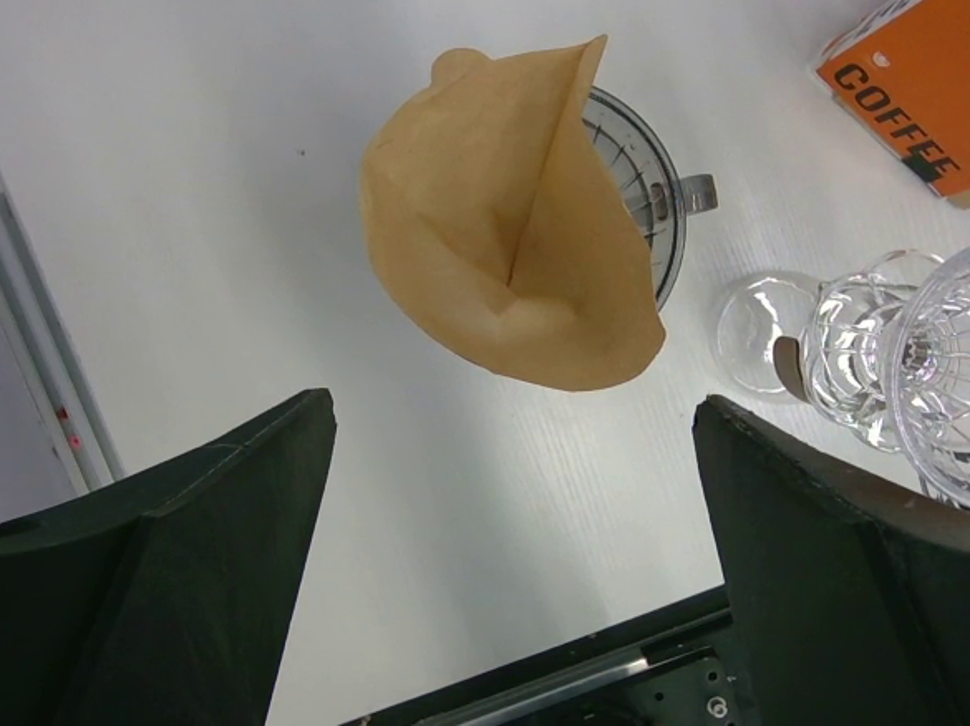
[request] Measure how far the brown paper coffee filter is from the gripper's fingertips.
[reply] 13.4cm
